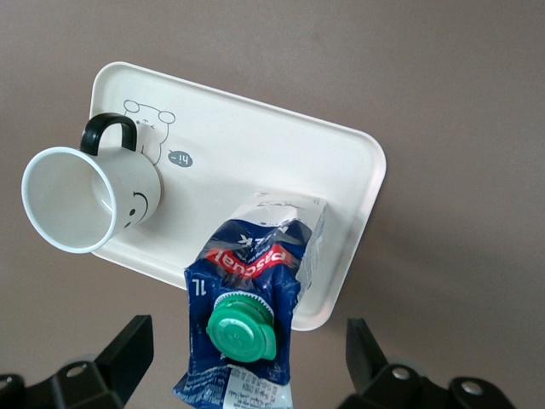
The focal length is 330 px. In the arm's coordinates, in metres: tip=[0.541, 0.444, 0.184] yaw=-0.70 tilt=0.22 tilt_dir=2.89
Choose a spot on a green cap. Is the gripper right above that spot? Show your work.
Green cap: pixel (239, 328)
Going straight down, the gripper lands at: (252, 325)
Error right in the picture: about -0.003 m
Error up in the picture: about 0.005 m
Picture right, in the arm's axes = (cos(yaw), sin(yaw)) = (cos(-0.70), sin(-0.70)) = (0.765, -0.644)
Picture up, in the arm's axes = (-sin(yaw), cos(yaw)) = (0.644, 0.765)
Move = error right * picture right + error up * picture up = -0.003 * (0.765, -0.644) + 0.005 * (0.644, 0.765) = (0.001, 0.006) m
New position = tip + move = (0.541, 0.444) + (0.001, 0.006) = (0.542, 0.450) m
Distance to move = sqrt(0.001^2 + 0.006^2) = 0.006 m
Lined up (within 0.02 m)? 0.006 < 0.02, so yes
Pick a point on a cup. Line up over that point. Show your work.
Cup: pixel (86, 195)
Going straight down, the gripper lands at: (252, 325)
Error right in the picture: about -0.229 m
Error up in the picture: about 0.031 m
Picture right, in the arm's axes = (cos(yaw), sin(yaw)) = (cos(-0.70), sin(-0.70)) = (0.765, -0.644)
Picture up, in the arm's axes = (-sin(yaw), cos(yaw)) = (0.644, 0.765)
Move = error right * picture right + error up * picture up = -0.229 * (0.765, -0.644) + 0.031 * (0.644, 0.765) = (-0.155, 0.171) m
New position = tip + move = (0.541, 0.444) + (-0.155, 0.171) = (0.386, 0.615) m
Distance to move = sqrt((-0.155)^2 + 0.171^2) = 0.231 m
Lined up already (within 0.02 m)? 0.231 >= 0.02, so no
